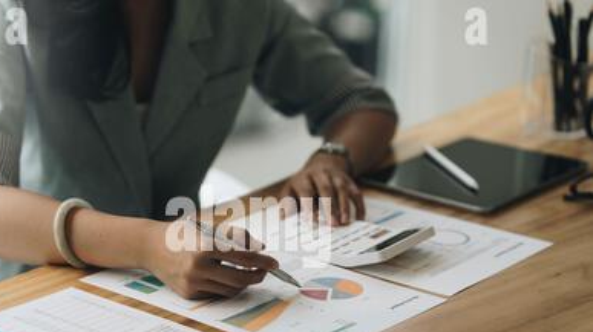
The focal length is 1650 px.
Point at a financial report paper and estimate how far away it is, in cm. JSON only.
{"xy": [288, 306], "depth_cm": 158.2}
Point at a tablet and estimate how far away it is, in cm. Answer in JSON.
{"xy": [484, 169], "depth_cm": 197.1}
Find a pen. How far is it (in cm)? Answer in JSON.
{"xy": [233, 244], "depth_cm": 161.9}
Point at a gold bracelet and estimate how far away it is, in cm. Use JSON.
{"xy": [62, 231], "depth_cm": 165.4}
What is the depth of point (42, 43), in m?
1.836
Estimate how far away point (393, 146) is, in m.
2.082
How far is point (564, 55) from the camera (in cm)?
208.5
